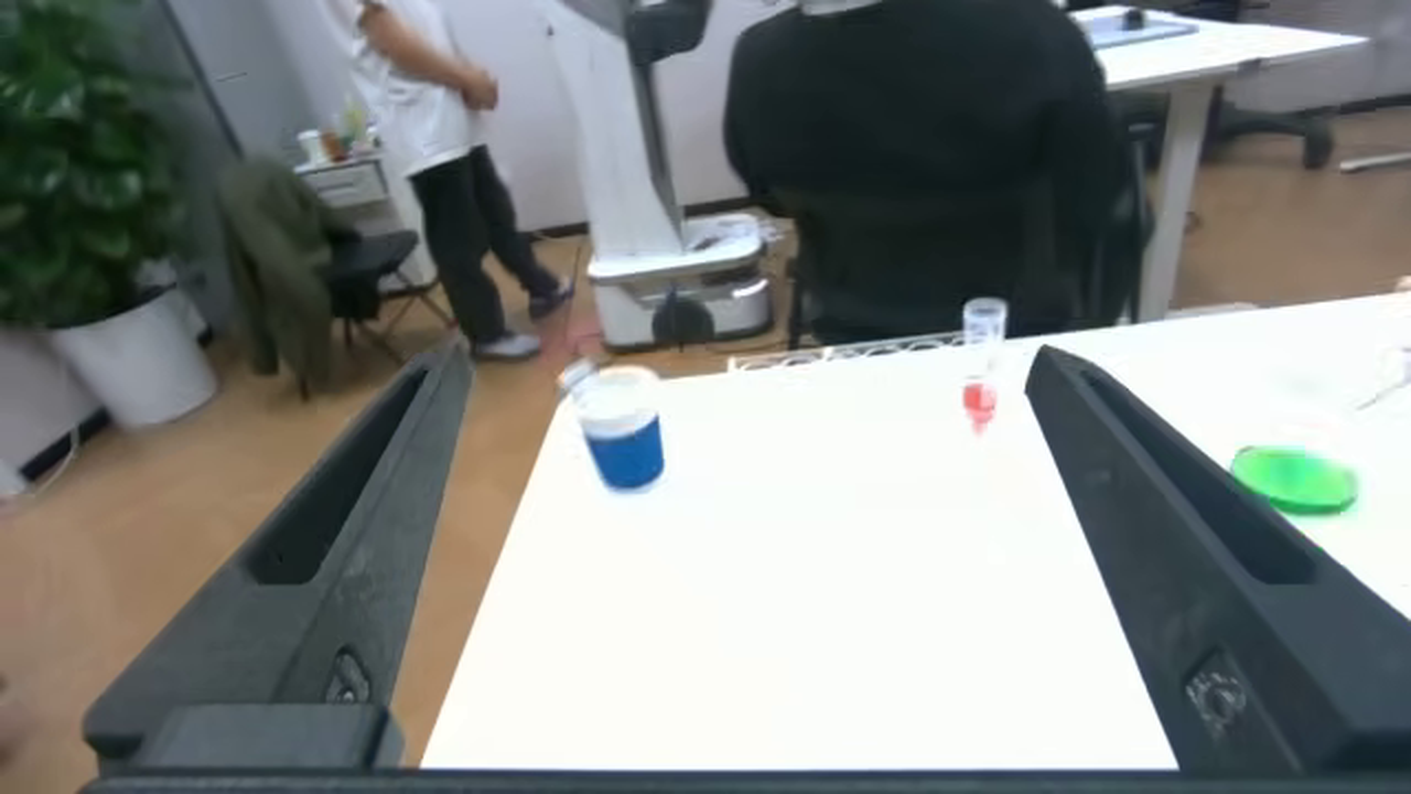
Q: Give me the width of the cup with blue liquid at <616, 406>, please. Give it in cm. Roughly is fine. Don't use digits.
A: six centimetres
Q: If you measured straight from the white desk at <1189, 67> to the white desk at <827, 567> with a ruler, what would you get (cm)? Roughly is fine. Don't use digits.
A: one hundred sixty-eight centimetres
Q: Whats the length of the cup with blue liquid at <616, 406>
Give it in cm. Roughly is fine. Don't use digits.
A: ten centimetres
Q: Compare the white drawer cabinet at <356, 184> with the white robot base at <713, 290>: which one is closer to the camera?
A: the white robot base
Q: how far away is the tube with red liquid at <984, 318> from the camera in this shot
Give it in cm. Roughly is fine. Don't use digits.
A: fifty-four centimetres
